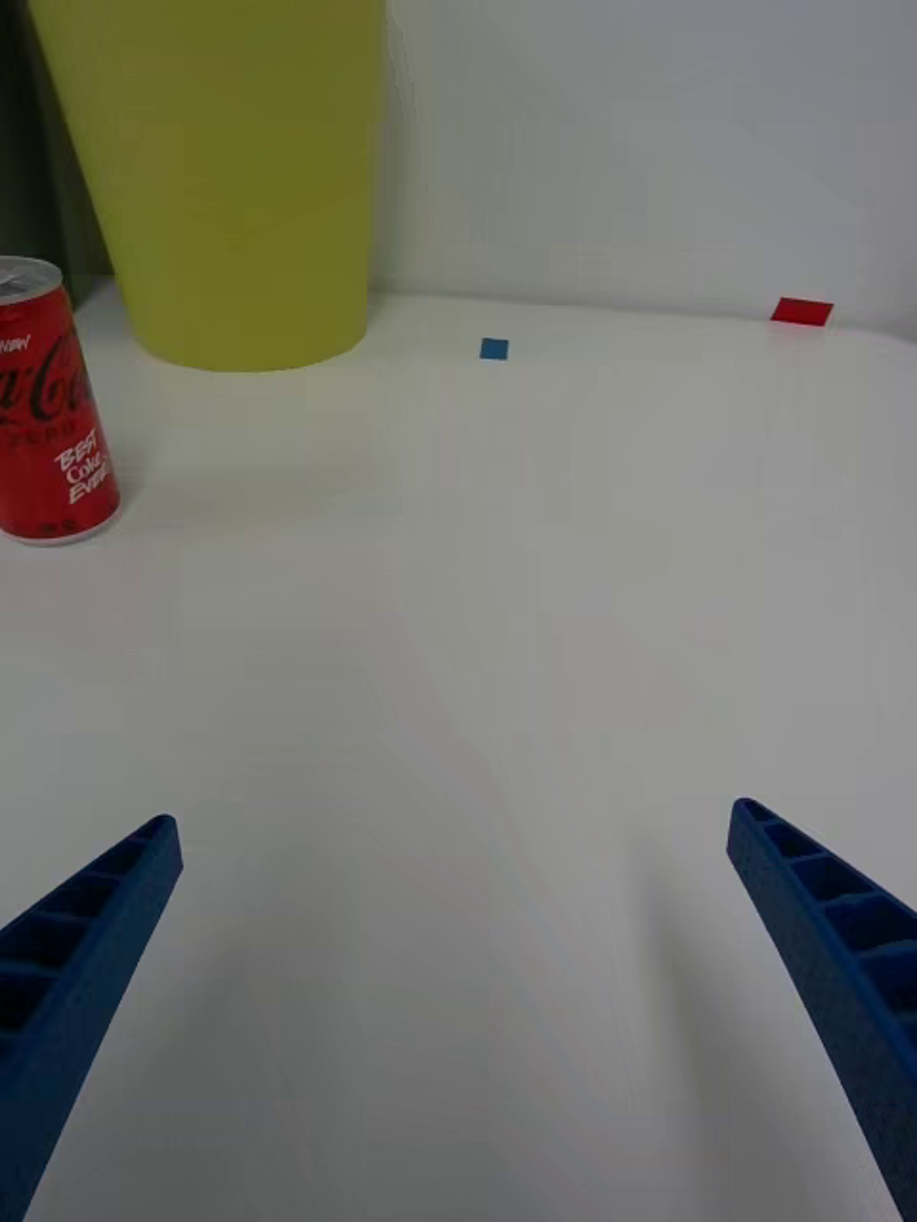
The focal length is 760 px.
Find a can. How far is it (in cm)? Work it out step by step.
Location: (52, 413)
Edge pixels: (60, 273), (60, 539)
Apparent span = 539 − 273 = 266 px
True span ≈ 10.5 cm
Depth = focal length × true span / apparent span = 760 × 10.5 / 266 = 30.0 cm
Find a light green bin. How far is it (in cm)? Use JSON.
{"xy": [232, 172], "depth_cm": 39.0}
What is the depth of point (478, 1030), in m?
0.183
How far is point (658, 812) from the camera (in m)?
0.236
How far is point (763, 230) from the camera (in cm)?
57.2
